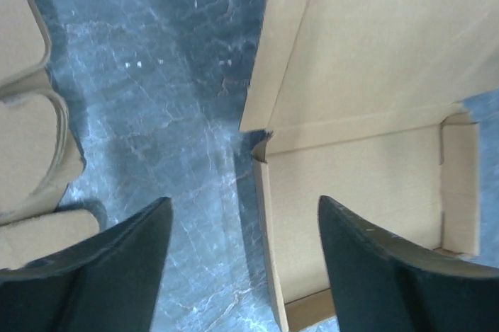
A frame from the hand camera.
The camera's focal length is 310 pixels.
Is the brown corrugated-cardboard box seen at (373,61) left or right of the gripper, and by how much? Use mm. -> 80 mm right
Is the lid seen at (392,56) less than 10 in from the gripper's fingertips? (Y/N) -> Y
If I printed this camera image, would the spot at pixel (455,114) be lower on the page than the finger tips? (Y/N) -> N
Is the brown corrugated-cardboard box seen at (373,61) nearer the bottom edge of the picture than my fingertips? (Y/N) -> N
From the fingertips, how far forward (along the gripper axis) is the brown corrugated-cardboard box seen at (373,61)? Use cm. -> 8.7 cm
